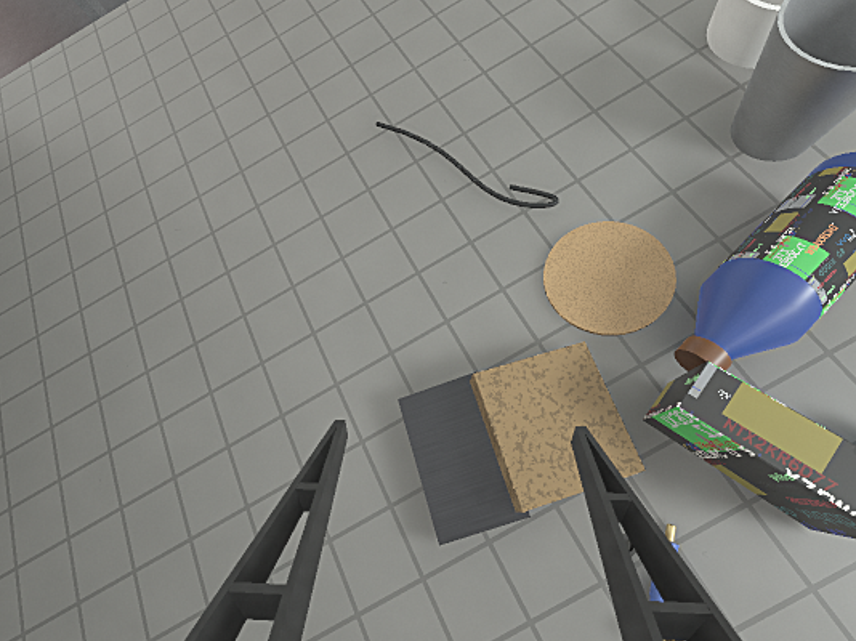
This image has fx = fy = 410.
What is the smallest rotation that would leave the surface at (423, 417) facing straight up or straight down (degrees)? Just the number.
0
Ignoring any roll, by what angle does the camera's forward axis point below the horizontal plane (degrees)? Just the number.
67
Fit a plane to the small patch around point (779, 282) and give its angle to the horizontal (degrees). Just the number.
3
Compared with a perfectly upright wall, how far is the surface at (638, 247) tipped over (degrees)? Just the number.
90
